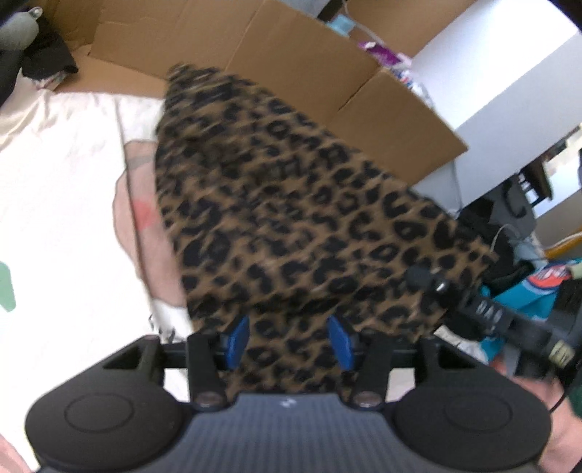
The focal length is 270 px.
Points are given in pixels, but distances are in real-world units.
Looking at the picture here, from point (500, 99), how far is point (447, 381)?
56.9 cm

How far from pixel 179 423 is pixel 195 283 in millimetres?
173

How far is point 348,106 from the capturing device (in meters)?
0.39

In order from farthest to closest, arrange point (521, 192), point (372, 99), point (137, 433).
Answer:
point (521, 192) → point (372, 99) → point (137, 433)

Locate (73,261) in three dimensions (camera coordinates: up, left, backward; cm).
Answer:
(-0.8, 17.9, -16.6)

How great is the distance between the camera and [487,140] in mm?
432

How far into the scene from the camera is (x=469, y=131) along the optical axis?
0.43 m

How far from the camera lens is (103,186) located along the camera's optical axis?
0.672ft

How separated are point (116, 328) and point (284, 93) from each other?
1.290 feet

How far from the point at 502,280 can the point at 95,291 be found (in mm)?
788

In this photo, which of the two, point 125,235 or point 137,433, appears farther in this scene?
point 125,235

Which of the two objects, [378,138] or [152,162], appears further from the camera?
[378,138]

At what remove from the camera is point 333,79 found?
351 mm

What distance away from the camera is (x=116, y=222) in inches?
7.89

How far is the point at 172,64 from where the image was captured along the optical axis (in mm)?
294

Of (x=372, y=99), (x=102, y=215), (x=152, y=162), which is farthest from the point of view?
(x=372, y=99)

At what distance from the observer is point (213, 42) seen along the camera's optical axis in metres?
0.27

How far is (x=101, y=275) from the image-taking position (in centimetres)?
17.6

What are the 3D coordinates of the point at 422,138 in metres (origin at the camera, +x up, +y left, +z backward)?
(0.203, -0.230, -0.419)

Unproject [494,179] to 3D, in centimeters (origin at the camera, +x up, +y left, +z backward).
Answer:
(17.4, -49.0, -51.3)

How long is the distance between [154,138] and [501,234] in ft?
3.10

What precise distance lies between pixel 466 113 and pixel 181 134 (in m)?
0.52

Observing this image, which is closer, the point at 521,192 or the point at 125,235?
the point at 125,235
